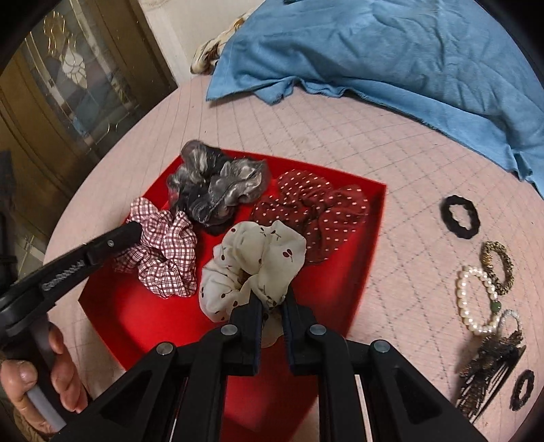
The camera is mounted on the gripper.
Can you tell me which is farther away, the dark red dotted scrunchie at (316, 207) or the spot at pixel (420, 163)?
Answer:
The spot at pixel (420, 163)
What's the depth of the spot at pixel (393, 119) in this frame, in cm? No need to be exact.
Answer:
26cm
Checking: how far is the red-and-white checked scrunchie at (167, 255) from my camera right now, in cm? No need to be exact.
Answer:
16cm
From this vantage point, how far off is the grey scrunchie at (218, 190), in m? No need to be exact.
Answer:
0.16m
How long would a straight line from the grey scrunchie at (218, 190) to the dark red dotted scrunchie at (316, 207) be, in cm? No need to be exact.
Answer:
8cm
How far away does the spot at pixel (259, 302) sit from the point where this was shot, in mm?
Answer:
102mm
